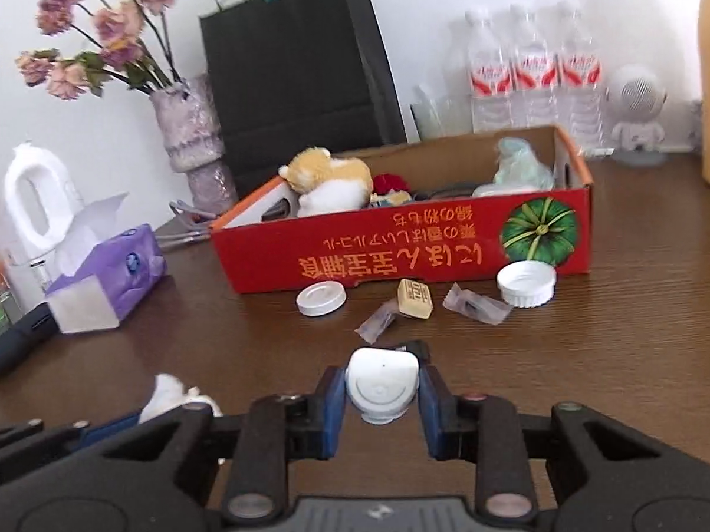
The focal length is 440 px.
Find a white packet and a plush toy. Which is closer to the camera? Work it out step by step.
White packet: pixel (470, 304), depth ≈ 29.7 cm
Plush toy: pixel (329, 185), depth ≈ 46.2 cm
Depths: 29.7 < 46.2
Answer: white packet
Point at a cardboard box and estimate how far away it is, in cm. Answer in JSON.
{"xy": [437, 240], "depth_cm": 32.7}
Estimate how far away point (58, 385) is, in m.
0.33
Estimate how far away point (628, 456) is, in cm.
7.0
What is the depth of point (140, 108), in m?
0.76
